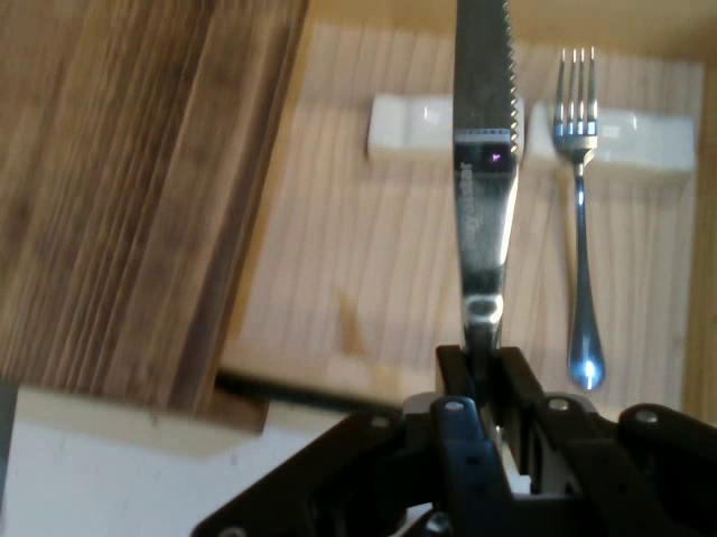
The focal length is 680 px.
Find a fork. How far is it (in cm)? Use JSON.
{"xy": [574, 134], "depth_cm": 43.9}
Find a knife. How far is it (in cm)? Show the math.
Position in the image: (484, 88)
Edge pixels: (454, 189), (517, 189)
Size in the image = 517 − 454 = 63 px
Real size ≈ 1.5 cm
Distance = focal length × real size ÷ size in the image = 680 × 1.5 ÷ 63 = 16.2 cm
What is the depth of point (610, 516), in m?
0.095
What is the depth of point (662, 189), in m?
0.456
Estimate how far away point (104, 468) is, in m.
0.458
